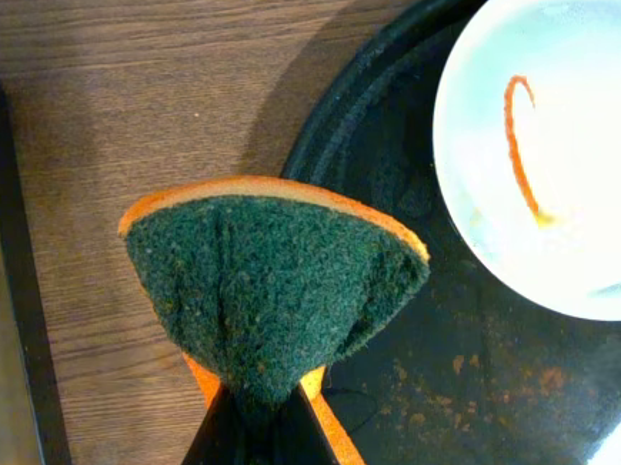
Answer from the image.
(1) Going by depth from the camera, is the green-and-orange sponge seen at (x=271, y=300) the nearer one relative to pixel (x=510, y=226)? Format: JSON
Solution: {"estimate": true}
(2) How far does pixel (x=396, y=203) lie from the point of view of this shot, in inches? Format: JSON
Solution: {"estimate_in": 10.1}
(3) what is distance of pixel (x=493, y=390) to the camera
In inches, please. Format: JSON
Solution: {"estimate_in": 10.3}
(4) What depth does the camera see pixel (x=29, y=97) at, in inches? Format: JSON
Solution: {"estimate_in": 9.3}
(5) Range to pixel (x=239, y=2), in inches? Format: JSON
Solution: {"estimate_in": 9.9}
